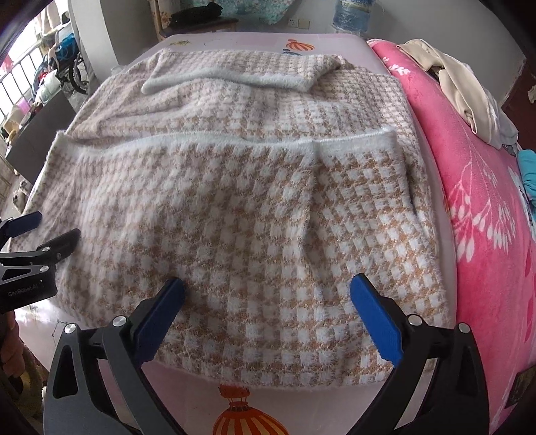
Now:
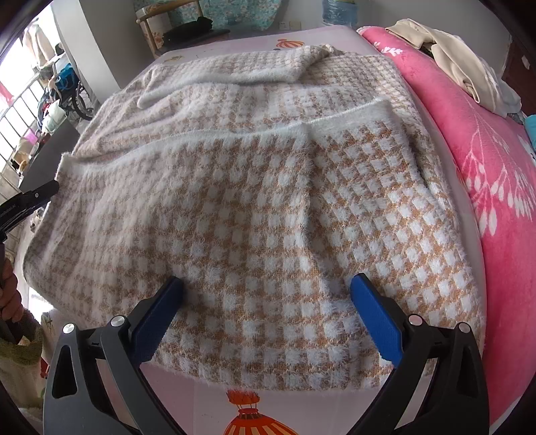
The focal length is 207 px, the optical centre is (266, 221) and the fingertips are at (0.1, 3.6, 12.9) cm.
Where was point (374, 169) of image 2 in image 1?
[370, 193]
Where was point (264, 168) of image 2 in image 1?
[270, 179]
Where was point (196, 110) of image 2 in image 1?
[207, 109]
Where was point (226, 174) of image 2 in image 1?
[233, 180]
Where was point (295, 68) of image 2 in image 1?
[307, 79]
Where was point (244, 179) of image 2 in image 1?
[250, 187]
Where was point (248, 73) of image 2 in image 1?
[260, 76]
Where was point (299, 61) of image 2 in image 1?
[312, 71]
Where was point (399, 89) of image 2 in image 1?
[403, 114]
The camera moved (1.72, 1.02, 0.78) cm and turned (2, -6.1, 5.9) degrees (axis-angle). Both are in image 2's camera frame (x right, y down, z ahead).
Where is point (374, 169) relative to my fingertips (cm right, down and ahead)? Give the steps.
Same point in image 1: (370, 193)
Lens distortion: large, but it mostly cancels out here
Corrected for the turn = (370, 193) rotated by (-2, 6.1, -5.9) degrees = (395, 187)
Disparity in x = 395 − 374 = 21 px
Pixels from centre = 395 − 266 = 129 px
Depth = (focal length × move right − pixels from centre × move ahead) / disparity = (207 × 1.72 − 129 × 0.78) / 21 = (356.04 − 100.62) / 21 = 255.42 / 21 = 12.2 cm
Right of the camera ≈ 7.3 cm
Down from the camera ≈ -3.5 cm
From the fingertips = (right, down, depth) − fingertips = (7.3, -3.5, 12.2) − (0.1, 3.6, 12.9) = (7.2, -7.1, -0.7) cm
Between the fingers? no
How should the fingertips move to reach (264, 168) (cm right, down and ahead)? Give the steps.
Same point in image 1: (270, 179)
Lens distortion: small
Corrected for the turn = (270, 179) rotated by (-2, 6.1, -5.9) degrees = (288, 185)
Disparity in x = 288 − 264 = 24 px
Pixels from centre = 288 − 266 = 22 px
Depth = (focal length × move right − pixels from centre × move ahead) / disparity = (207 × 1.72 − 22 × 0.78) / 24 = (356.04 − 17.16) / 24 = 338.88 / 24 = 14.1 cm
Right of the camera ≈ -0.1 cm
Down from the camera ≈ -3.8 cm
From the fingertips = (right, down, depth) − fingertips = (-0.1, -3.8, 14.1) − (0.1, 3.6, 12.9) = (-0.2, -7.4, 1.2) cm
Between the fingers? no
